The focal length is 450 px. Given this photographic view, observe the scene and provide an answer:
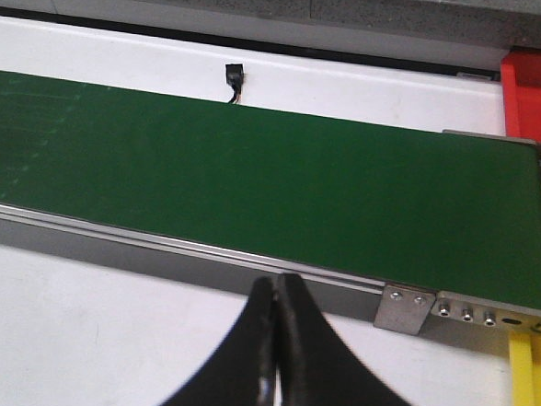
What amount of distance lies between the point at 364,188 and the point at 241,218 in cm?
9.8

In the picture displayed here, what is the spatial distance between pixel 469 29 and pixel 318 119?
0.210 metres

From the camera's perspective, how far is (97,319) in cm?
37.1

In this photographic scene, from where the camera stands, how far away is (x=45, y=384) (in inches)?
13.54

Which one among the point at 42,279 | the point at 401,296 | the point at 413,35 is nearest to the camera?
the point at 401,296

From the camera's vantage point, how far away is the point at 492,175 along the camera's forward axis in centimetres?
35.2

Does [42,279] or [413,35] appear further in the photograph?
[413,35]

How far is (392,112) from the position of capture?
0.497 m

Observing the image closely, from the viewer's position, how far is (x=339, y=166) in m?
0.364

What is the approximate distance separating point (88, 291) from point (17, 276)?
6.8 centimetres

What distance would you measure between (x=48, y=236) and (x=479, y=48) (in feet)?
1.551

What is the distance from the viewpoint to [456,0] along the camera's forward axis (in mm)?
455

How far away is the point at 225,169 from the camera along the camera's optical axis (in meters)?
0.366

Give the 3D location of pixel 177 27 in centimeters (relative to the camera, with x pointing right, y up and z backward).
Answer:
(-12.3, 23.2, -59.6)

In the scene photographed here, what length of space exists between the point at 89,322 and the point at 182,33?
39.8 cm

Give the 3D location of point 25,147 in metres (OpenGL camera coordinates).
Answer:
(-0.212, 0.048, -0.397)

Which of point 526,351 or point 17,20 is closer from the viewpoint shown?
point 526,351

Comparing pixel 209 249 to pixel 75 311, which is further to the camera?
pixel 75 311

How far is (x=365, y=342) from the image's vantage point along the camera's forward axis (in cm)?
34.9

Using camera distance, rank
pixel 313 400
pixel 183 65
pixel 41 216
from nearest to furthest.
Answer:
1. pixel 313 400
2. pixel 41 216
3. pixel 183 65

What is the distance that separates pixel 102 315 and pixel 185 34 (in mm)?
390

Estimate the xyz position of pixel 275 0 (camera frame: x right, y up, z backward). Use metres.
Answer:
(0.006, 0.226, -0.502)

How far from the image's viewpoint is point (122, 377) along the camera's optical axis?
344mm
